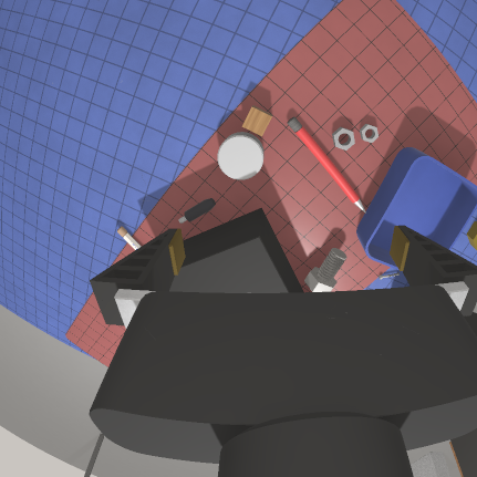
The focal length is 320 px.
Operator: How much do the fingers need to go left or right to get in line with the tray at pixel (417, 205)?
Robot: 15.4 centimeters right.
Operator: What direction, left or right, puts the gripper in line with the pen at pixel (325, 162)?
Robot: Right.
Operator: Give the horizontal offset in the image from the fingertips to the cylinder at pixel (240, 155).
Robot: 3.6 centimeters left.
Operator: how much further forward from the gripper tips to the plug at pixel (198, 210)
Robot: 15.0 centimeters.
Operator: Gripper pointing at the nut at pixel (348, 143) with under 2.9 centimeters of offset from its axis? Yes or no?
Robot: No.
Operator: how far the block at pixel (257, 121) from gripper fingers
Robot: 15.0 centimeters.
